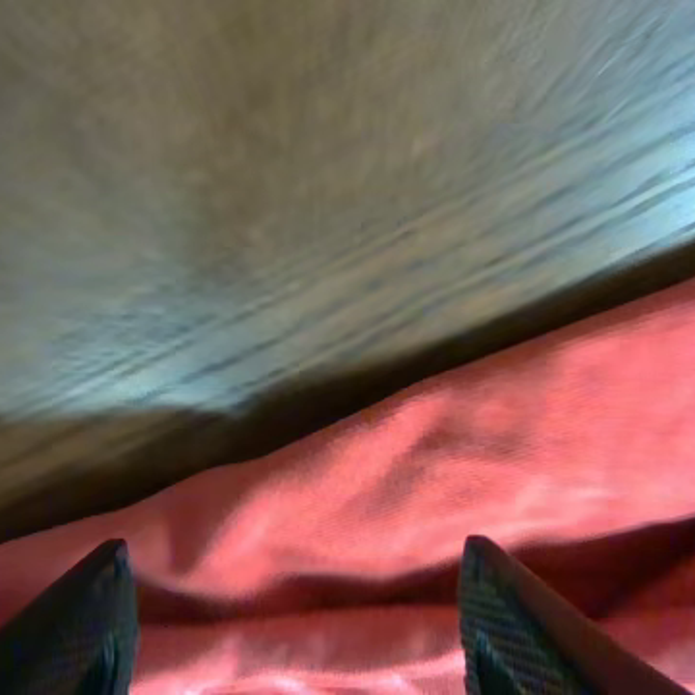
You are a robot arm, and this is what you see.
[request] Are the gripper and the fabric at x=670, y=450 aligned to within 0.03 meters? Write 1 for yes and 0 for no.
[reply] 0
